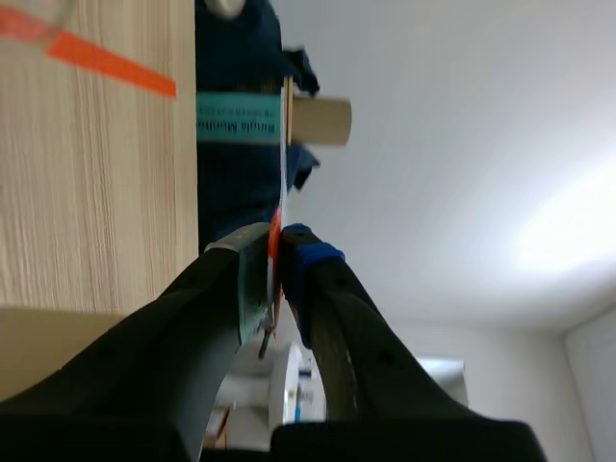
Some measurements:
Under 200 centimeters from the camera, the surface at (x=584, y=121)? (Y/N) -> Y.
Under 60 centimeters from the camera, the surface at (x=572, y=160)? (Y/N) -> N.
Under 200 centimeters from the camera, the surface at (x=542, y=173)? (Y/N) -> Y.
Under 98 centimeters from the camera, the surface at (x=489, y=266)? (Y/N) -> N.
Under 500 centimeters from the camera, the surface at (x=512, y=287)? (Y/N) -> Y.
Under 30 centimeters from the camera, the surface at (x=254, y=127)? (Y/N) -> N.
Along the viewing direction, how far away is the surface at (x=212, y=236), in cm? Number only. -> 61.3
